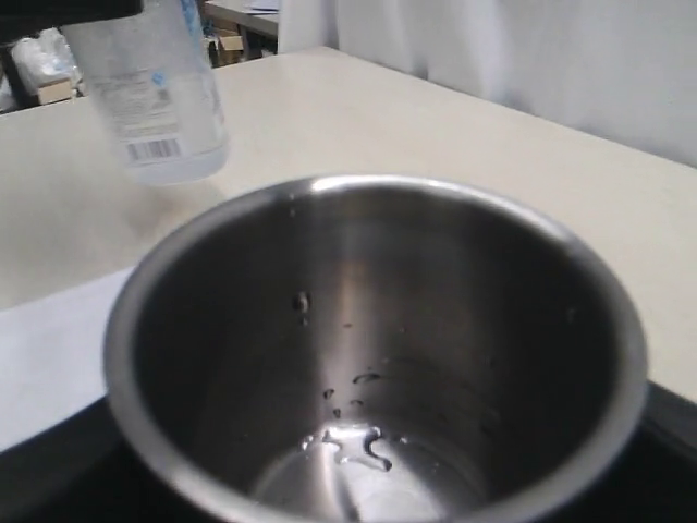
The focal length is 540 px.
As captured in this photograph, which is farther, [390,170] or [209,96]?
[390,170]

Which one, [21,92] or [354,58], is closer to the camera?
[354,58]

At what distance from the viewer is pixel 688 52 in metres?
0.397

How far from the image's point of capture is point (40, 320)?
298 millimetres

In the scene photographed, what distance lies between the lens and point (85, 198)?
0.423m

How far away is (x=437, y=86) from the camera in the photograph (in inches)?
23.95

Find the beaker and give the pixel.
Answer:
(158, 88)

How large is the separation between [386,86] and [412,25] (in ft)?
0.255

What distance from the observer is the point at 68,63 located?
280.6 cm

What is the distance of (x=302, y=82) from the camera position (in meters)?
0.648

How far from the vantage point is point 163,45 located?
0.850ft

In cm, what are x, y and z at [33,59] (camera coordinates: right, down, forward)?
(-161.5, -92.9, 278.3)

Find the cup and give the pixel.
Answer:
(370,361)

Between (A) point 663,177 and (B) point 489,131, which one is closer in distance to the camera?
(A) point 663,177

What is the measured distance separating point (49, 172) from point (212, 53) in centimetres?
334.0

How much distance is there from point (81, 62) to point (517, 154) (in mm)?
331

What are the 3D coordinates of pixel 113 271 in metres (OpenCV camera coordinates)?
(-0.146, 0.020, 0.337)

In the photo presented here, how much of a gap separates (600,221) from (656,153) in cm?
13.6

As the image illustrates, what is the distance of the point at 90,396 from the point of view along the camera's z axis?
0.253 meters
